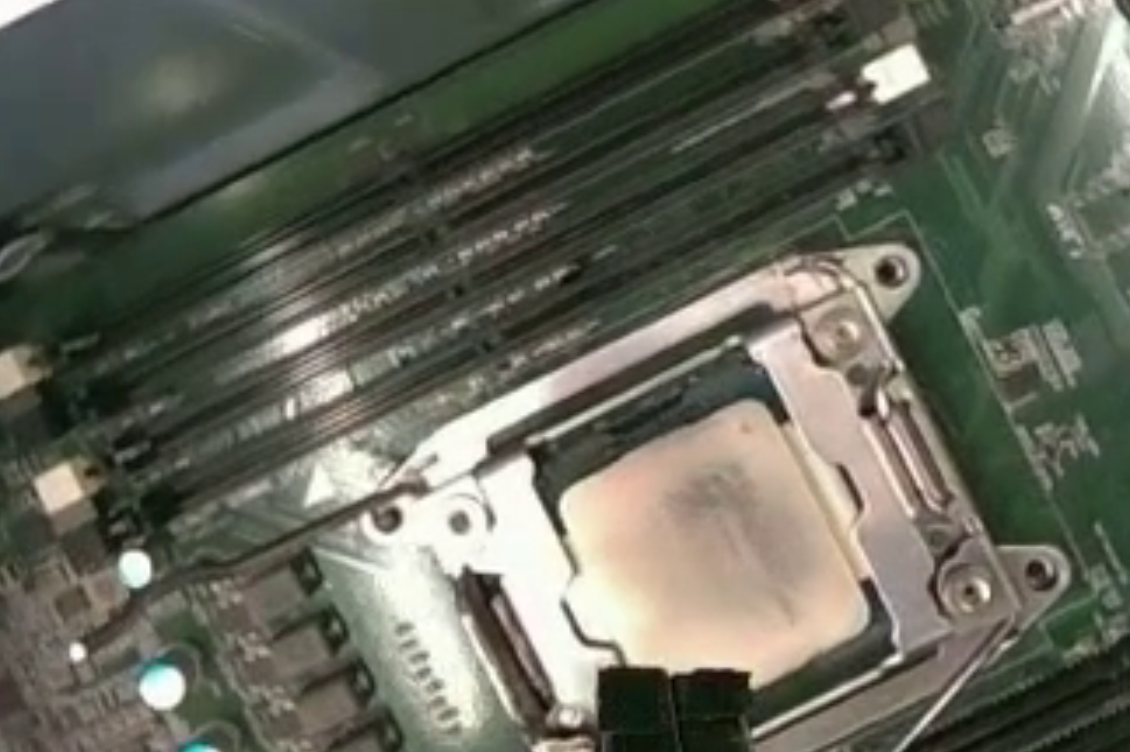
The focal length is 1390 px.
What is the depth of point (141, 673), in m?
0.230
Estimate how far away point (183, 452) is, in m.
0.234
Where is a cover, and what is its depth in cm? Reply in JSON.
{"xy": [897, 431], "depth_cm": 22.5}
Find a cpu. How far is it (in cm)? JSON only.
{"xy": [708, 536], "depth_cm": 22.4}
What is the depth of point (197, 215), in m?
0.236
